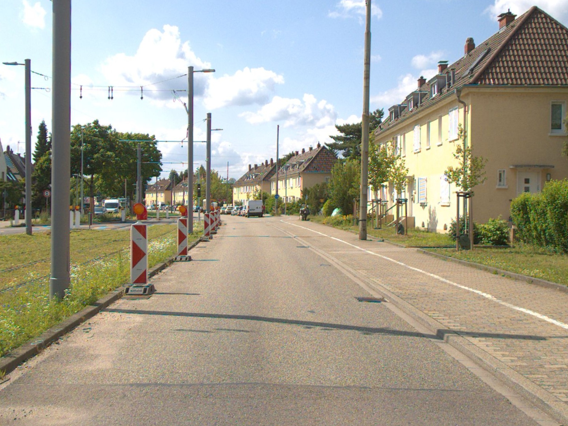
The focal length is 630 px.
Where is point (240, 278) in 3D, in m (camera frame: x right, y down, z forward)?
(-0.89, 1.26, 12.88)

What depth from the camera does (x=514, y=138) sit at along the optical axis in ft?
91.2

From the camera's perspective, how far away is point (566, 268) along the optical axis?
13.6 m

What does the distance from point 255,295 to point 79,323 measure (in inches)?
125

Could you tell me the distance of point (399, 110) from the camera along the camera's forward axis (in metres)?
44.8

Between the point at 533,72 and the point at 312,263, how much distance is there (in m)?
17.2

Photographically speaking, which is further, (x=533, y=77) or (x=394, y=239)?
(x=533, y=77)

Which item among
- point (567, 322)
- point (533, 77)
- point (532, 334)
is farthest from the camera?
point (533, 77)

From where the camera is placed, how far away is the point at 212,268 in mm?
15208

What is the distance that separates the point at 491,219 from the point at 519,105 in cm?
648

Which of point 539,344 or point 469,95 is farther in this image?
point 469,95

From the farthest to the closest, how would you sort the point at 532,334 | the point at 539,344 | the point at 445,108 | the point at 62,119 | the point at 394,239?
the point at 445,108, the point at 394,239, the point at 62,119, the point at 532,334, the point at 539,344

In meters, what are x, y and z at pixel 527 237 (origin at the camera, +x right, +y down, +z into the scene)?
(7.97, 0.75, 20.93)

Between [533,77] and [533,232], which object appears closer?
[533,232]

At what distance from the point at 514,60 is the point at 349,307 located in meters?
22.5

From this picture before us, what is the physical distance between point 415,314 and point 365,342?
7.37 ft

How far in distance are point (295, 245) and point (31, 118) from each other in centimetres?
1693

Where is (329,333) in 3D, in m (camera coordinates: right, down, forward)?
(0.53, 1.34, 7.42)

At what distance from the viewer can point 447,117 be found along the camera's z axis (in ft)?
102

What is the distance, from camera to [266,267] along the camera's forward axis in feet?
49.5

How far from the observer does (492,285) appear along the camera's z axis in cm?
1182

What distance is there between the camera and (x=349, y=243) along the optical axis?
958 inches

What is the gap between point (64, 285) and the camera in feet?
31.1
